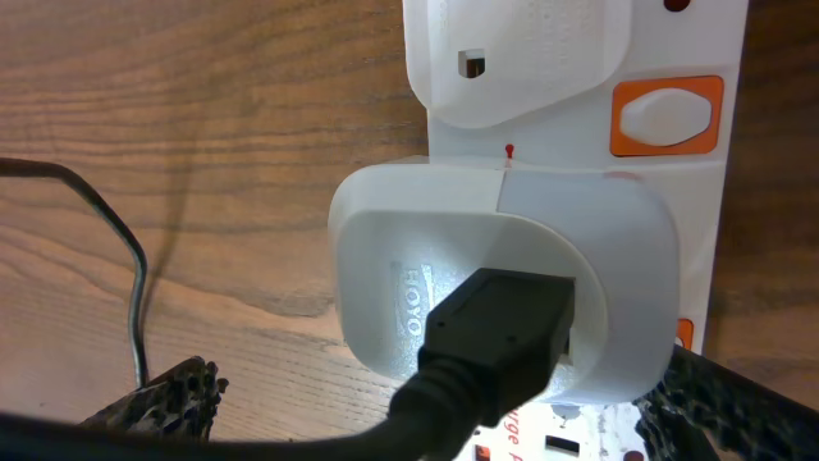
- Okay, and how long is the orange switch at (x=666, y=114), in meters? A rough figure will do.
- 0.02 meters
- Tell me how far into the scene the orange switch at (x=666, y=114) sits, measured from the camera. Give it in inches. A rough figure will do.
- 3 inches
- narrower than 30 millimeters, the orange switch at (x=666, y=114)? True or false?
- true
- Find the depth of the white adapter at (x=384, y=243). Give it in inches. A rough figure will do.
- 3 inches
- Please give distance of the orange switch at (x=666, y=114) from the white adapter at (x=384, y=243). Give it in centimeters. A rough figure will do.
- 6 centimeters
